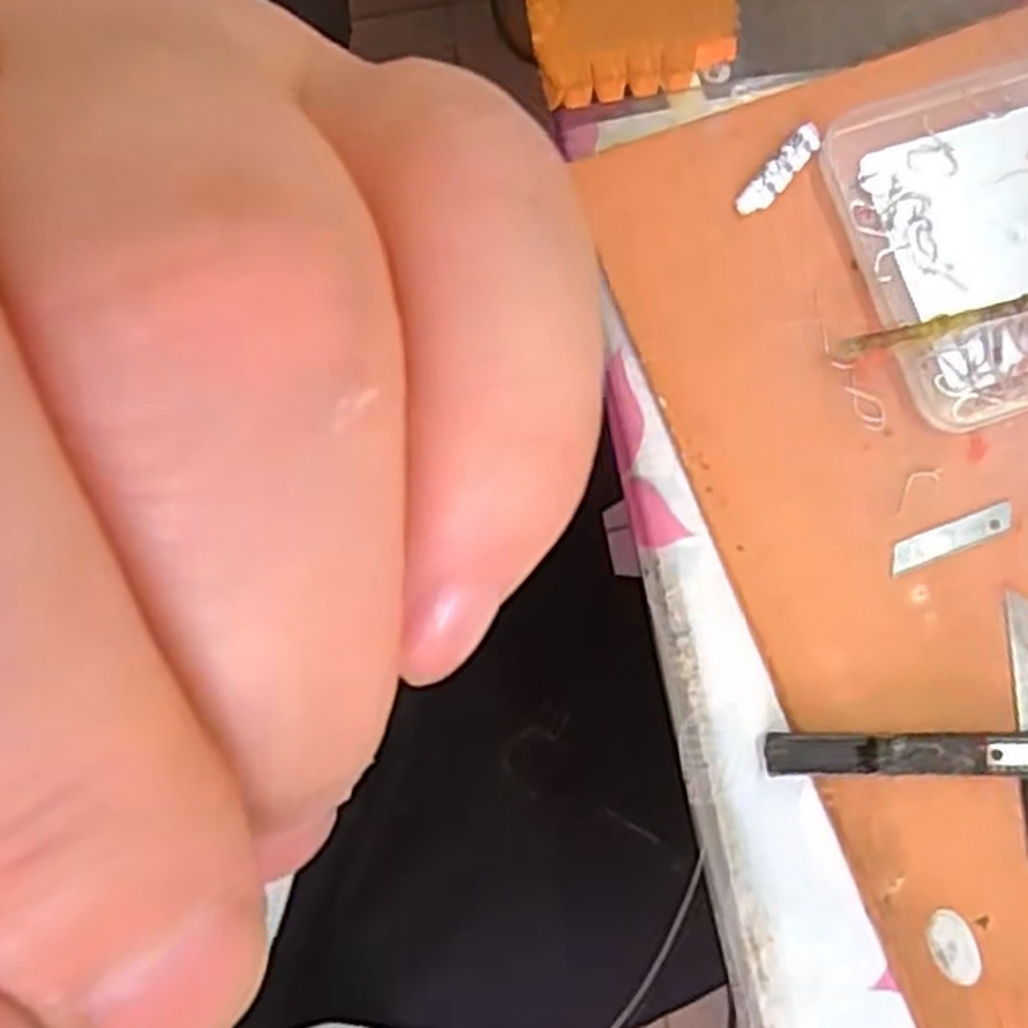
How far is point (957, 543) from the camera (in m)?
0.289
